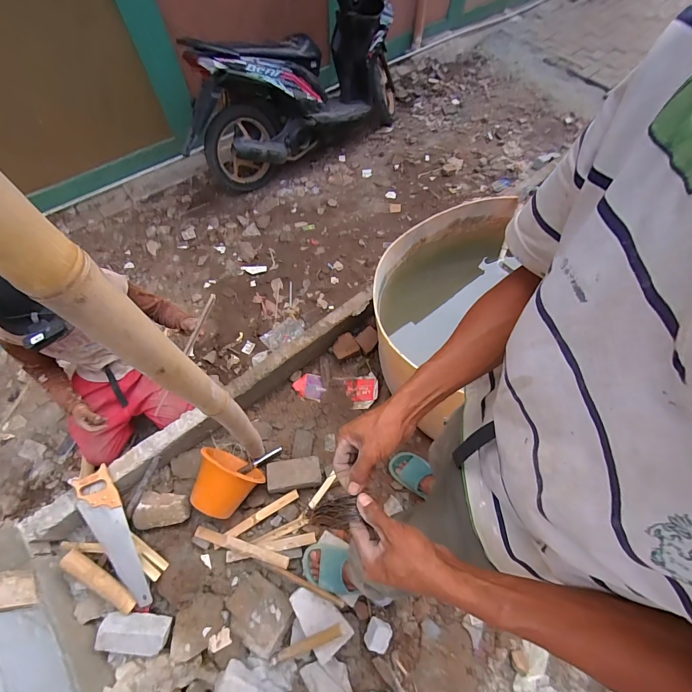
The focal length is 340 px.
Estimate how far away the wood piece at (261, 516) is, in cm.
125.2
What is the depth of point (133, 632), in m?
1.045
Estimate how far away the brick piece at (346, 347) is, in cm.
156.1
